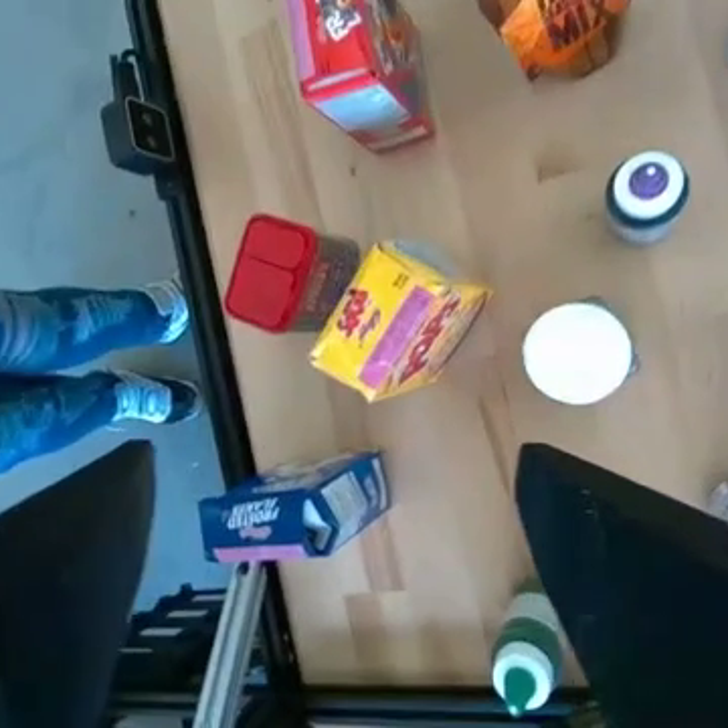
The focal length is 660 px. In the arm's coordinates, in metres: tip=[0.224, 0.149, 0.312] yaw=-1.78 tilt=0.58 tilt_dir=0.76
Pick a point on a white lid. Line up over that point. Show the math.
White lid: pixel (577, 350)
Spot straight below the gripper: (531, 381)
Error right in the picture ~ 0.019 m
Error up in the picture ~ 0.014 m
Picture right, in the arm's axes = (cos(yaw), sin(yaw)) = (cos(-1.78), sin(-1.78)) = (-0.208, -0.978)
Picture up, in the arm's axes = (-sin(yaw), cos(yaw)) = (0.978, -0.208)
Move = error right * picture right + error up * picture up = 0.019 * (-0.208, -0.978) + 0.014 * (0.978, -0.208) = (0.010, -0.021) m
Target = tip + move = (0.224, 0.149) + (0.010, -0.021) = (0.234, 0.128) m
Distance to move = sqrt(0.010**2 + (-0.021)**2) = 0.023 m
Lined up to begin with (within 0.02 m)? 0.023 >= 0.02, so no
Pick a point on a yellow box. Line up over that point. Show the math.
Yellow box: pixel (397, 324)
Spot straight below the gripper: (531, 381)
Error right in the picture ~ -0.058 m
Error up in the picture ~ 0.027 m
Picture right, in the arm's axes = (cos(yaw), sin(yaw)) = (cos(-1.78), sin(-1.78)) = (-0.208, -0.978)
Picture up, in the arm's axes = (-sin(yaw), cos(yaw)) = (0.978, -0.208)
Move = error right * picture right + error up * picture up = -0.058 * (-0.208, -0.978) + 0.027 * (0.978, -0.208) = (0.038, 0.051) m
Target = tip + move = (0.224, 0.149) + (0.038, 0.051) = (0.262, 0.200) m
Distance to move = sqrt(0.038**2 + 0.051**2) = 0.064 m
Lined up to begin with (within 0.02 m)? 0.064 >= 0.02, so no
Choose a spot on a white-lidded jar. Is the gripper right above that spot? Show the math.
White-lidded jar: pixel (650, 185)
Spot straight below the gripper: (531, 381)
Error right in the picture ~ 0.047 m
Error up in the picture ~ 0.087 m
Picture right, in the arm's axes = (cos(yaw), sin(yaw)) = (cos(-1.78), sin(-1.78)) = (-0.208, -0.978)
Picture up, in the arm's axes = (-sin(yaw), cos(yaw)) = (0.978, -0.208)
Move = error right * picture right + error up * picture up = 0.047 * (-0.208, -0.978) + 0.087 * (0.978, -0.208) = (0.075, -0.064) m
Target = tip + move = (0.224, 0.149) + (0.075, -0.064) = (0.299, 0.085) m
Distance to move = sqrt(0.075**2 + (-0.064)**2) = 0.099 m
Lined up (within 0.02 m)? 0.099 >= 0.02, so no
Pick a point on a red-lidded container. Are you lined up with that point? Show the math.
Red-lidded container: pixel (298, 263)
Spot straight below the gripper: (531, 381)
Error right in the picture ~ -0.132 m
Error up in the picture ~ 0.062 m
Picture right, in the arm's axes = (cos(yaw), sin(yaw)) = (cos(-1.78), sin(-1.78)) = (-0.208, -0.978)
Picture up, in the arm's axes = (-sin(yaw), cos(yaw)) = (0.978, -0.208)
Move = error right * picture right + error up * picture up = -0.132 * (-0.208, -0.978) + 0.062 * (0.978, -0.208) = (0.088, 0.116) m
Target = tip + move = (0.224, 0.149) + (0.088, 0.116) = (0.312, 0.265) m
Distance to move = sqrt(0.088**2 + 0.116**2) = 0.146 m
Lined up (within 0.02 m)? 0.146 >= 0.02, so no
